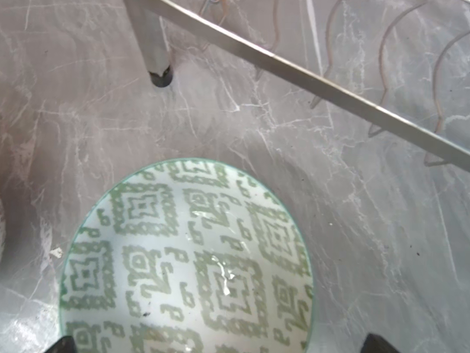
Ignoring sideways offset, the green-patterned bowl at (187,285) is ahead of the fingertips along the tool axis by 47 mm.
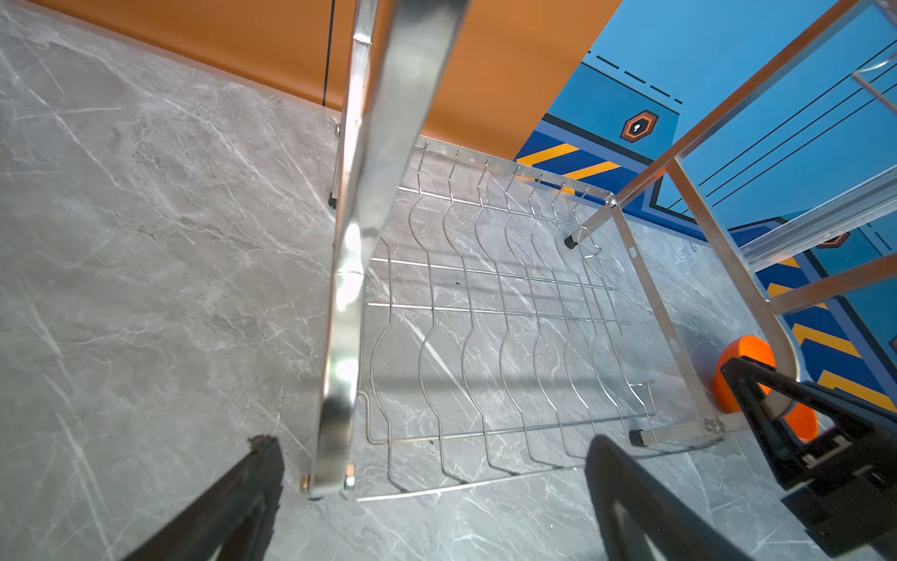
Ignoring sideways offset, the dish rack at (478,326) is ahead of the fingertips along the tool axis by 198 mm.
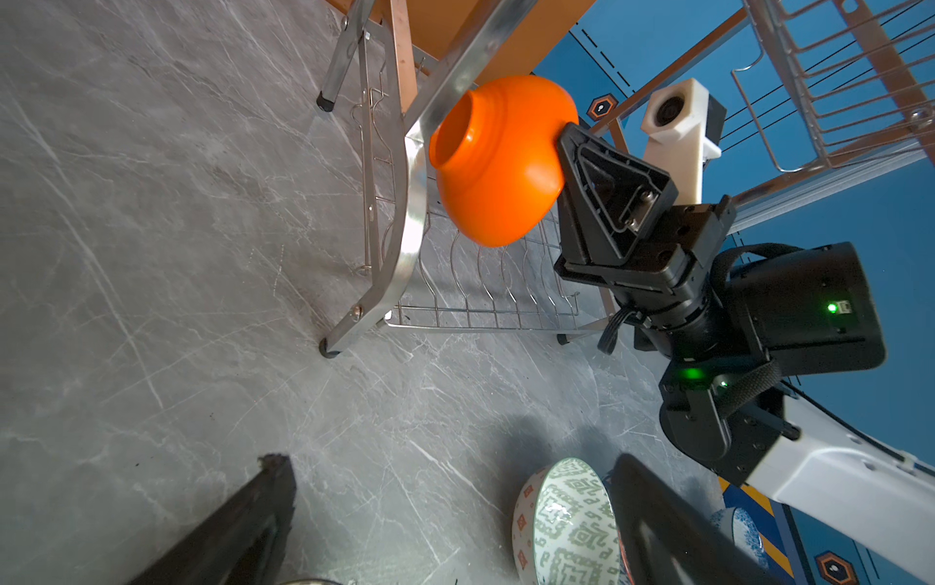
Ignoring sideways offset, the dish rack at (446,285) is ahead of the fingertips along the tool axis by 253 mm.
